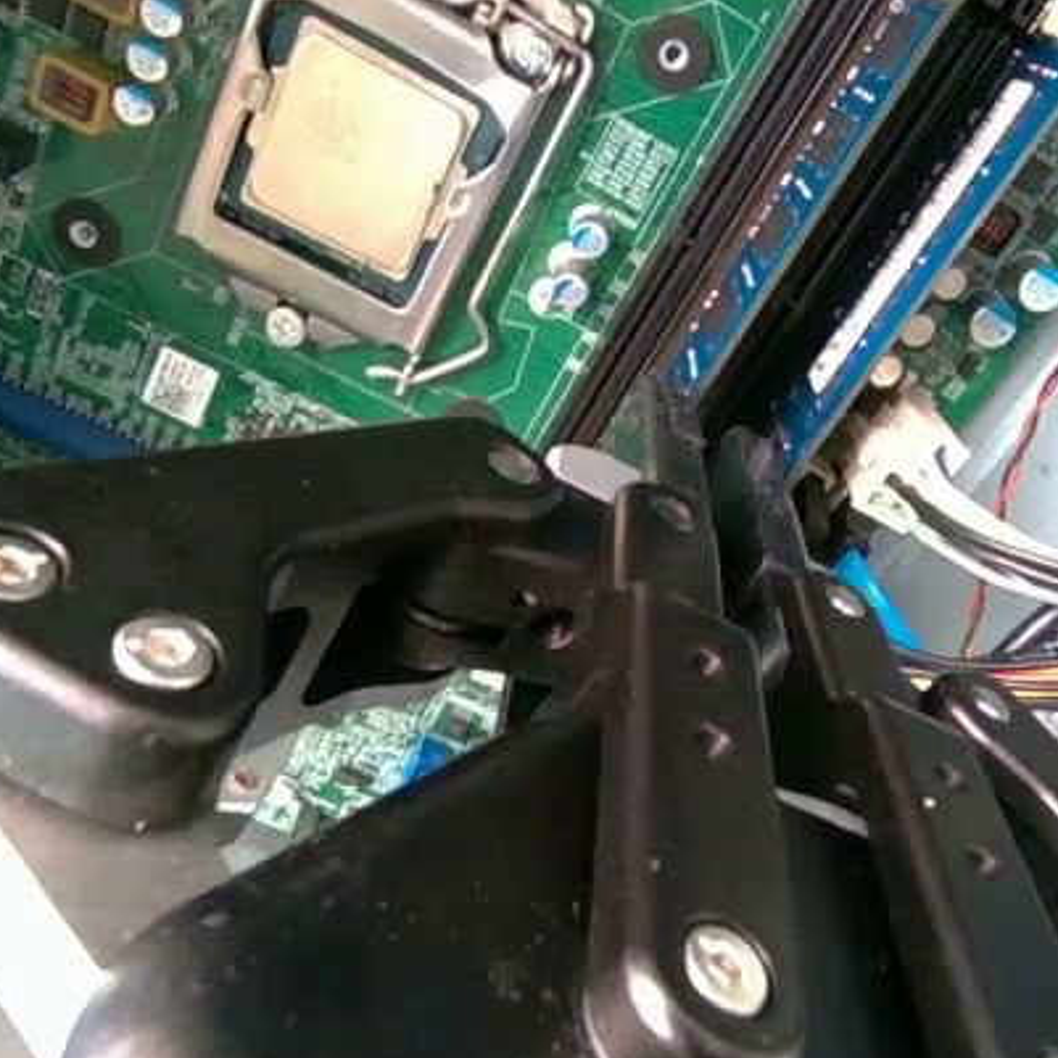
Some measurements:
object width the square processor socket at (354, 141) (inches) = 1.2
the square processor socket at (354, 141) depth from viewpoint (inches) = 6.6
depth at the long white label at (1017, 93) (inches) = 5.8
